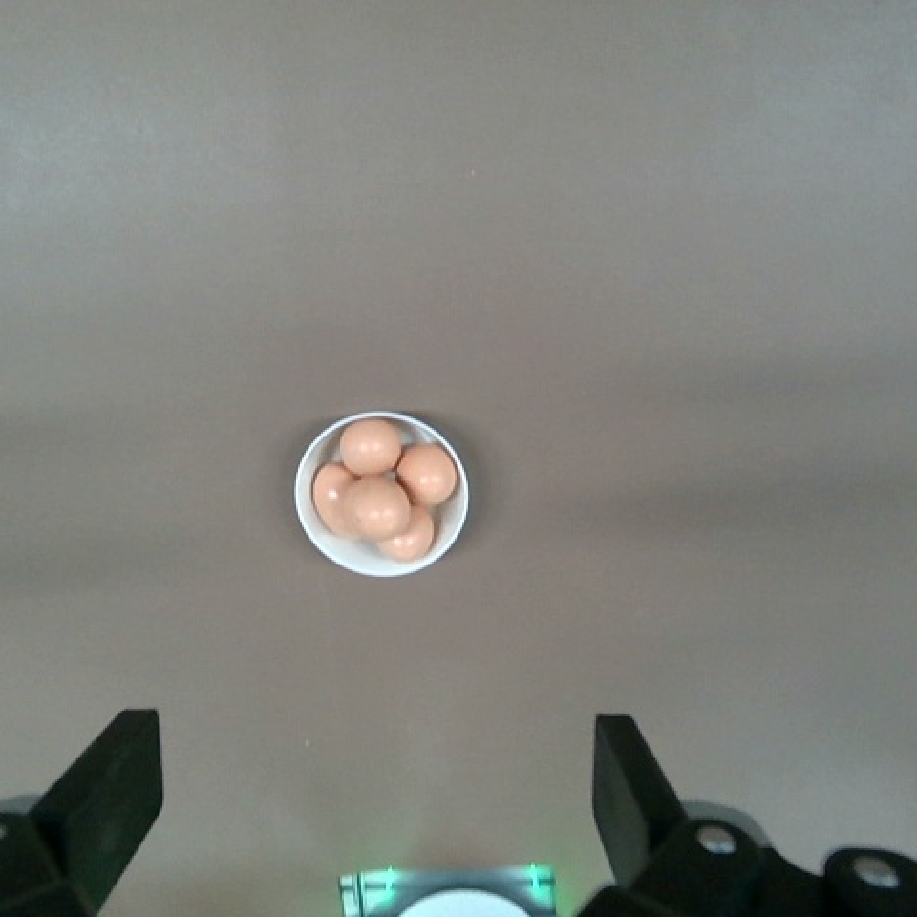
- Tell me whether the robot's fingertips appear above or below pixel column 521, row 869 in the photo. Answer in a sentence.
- The robot's fingertips appear above pixel column 521, row 869 in the photo.
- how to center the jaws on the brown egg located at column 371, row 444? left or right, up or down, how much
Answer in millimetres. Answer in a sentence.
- Aligning the claw with the brown egg located at column 371, row 444 in the end effector's frame takes 27 mm to the left and 33 mm up.
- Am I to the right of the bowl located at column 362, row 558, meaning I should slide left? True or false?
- true
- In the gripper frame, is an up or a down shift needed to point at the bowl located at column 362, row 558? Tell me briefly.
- The gripper should go down.
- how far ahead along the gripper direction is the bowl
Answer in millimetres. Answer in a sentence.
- To be level with the bowl, the gripper must still advance 368 mm.
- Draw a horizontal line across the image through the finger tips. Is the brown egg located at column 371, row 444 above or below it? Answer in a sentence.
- The brown egg located at column 371, row 444 appears above the finger tips in the image.
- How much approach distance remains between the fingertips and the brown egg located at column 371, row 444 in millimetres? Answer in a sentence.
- The gripper's remaining advance to be level with the brown egg located at column 371, row 444 is 338 mm.
